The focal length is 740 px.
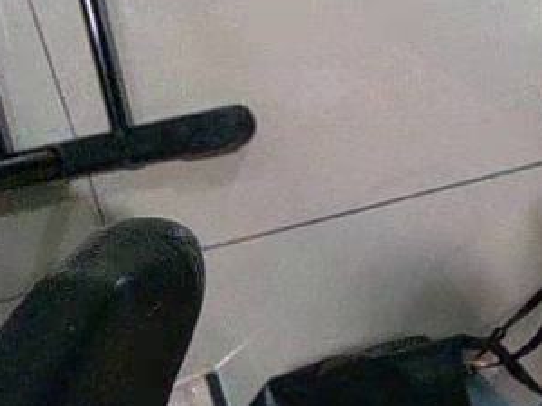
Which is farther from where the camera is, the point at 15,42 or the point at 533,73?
the point at 15,42

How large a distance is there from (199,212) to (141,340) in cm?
67.8

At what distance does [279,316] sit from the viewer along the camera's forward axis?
2.488 ft

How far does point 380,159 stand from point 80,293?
0.606m

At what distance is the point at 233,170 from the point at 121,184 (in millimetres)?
130

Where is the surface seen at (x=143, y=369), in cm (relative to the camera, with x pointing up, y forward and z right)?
(-1.9, 8.5, -1.4)

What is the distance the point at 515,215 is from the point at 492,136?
0.249 feet

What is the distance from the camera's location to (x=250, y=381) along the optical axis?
78.7 centimetres

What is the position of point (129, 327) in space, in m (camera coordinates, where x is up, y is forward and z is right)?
(-0.013, 0.081, -0.015)

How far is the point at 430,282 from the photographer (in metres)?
0.685

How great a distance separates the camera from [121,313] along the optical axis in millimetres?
79

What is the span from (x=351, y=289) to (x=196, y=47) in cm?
27.9

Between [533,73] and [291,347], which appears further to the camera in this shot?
[291,347]

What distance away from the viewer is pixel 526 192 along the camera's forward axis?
63.1 centimetres

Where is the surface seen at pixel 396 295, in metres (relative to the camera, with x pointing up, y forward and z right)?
(-0.090, 0.703, 0.123)

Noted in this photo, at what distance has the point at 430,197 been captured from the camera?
667 mm

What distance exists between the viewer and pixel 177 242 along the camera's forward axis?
0.329 feet

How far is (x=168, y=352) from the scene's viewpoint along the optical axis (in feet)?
0.310

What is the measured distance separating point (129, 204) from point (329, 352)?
0.260m

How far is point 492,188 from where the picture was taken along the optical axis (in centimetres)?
64.3
